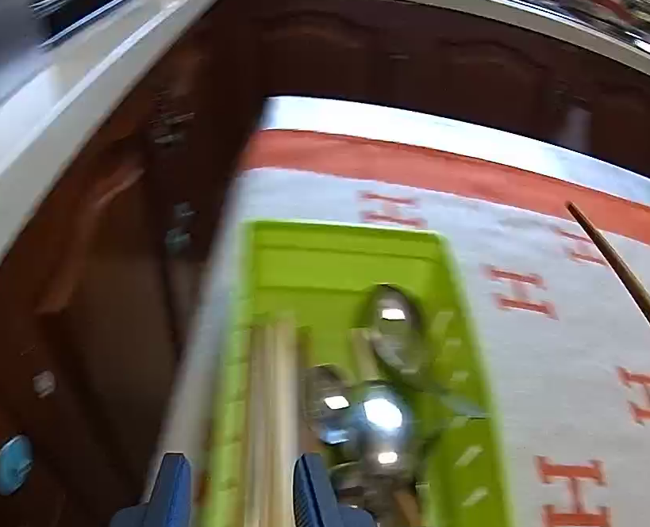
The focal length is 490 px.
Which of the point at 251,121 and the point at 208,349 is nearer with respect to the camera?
the point at 208,349

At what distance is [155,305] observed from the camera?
59.5 centimetres

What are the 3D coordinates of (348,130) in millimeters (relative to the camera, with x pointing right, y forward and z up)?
(26, 481, 135)

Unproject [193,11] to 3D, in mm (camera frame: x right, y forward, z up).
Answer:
(-158, 581, 348)

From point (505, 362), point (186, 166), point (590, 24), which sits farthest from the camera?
point (590, 24)

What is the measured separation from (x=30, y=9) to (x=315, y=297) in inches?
12.24

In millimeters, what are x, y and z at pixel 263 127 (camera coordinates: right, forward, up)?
(-56, 470, 137)

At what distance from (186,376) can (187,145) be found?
513mm

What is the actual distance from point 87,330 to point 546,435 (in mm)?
367

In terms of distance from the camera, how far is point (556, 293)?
336 millimetres

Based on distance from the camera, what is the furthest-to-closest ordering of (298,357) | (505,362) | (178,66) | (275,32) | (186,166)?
(275,32) > (186,166) > (178,66) > (505,362) > (298,357)

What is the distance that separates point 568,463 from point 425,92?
85.0cm

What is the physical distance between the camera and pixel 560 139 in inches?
39.11

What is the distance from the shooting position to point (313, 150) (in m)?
0.436

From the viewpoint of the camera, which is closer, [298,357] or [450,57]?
[298,357]

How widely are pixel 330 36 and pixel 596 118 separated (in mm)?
607

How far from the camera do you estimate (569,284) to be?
13.64 inches

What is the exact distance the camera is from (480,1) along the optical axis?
815 millimetres

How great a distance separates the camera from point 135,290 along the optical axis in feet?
1.690

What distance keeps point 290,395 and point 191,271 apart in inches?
22.95

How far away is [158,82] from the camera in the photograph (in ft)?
1.707

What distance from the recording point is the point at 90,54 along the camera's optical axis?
13.96 inches

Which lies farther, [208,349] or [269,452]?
[208,349]
